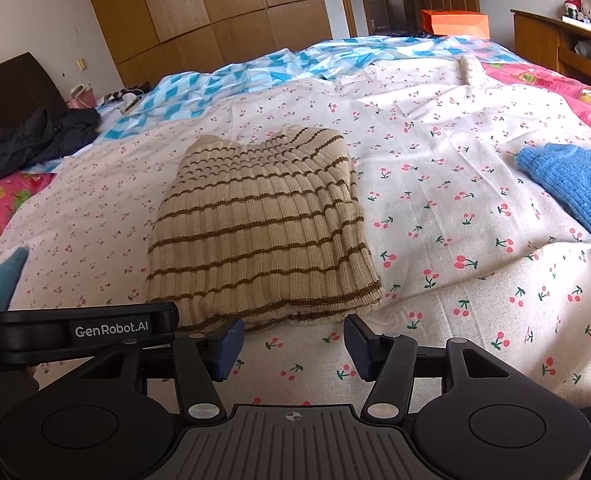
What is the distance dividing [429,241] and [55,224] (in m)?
0.564

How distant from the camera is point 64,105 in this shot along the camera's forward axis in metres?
1.105

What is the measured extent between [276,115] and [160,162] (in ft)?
0.715

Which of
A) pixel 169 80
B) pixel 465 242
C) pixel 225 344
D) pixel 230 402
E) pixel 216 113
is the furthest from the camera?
pixel 169 80

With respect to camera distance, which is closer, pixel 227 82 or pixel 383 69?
pixel 383 69

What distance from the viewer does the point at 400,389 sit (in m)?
0.062

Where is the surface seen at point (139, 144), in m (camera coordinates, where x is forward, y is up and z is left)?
(0.601, 0.217, 0.351)

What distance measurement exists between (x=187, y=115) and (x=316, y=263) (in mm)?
631

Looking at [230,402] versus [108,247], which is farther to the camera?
[108,247]

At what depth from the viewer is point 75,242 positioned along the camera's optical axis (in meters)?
0.367

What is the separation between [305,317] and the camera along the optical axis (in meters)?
0.206

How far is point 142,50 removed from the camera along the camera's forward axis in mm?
1804

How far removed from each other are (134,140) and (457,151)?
2.179ft

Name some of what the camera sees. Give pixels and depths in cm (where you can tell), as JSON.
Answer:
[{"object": "blue sweater", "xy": [580, 186]}, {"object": "orange box", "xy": [455, 22], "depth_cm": 82.0}, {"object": "wide bed", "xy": [457, 194], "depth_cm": 24.7}]

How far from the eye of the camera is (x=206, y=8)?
1669 mm

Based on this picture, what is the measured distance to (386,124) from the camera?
14.79 inches

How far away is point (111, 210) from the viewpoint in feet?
1.327

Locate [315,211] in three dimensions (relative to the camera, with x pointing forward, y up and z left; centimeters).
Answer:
(23.8, 2.2, -1.6)
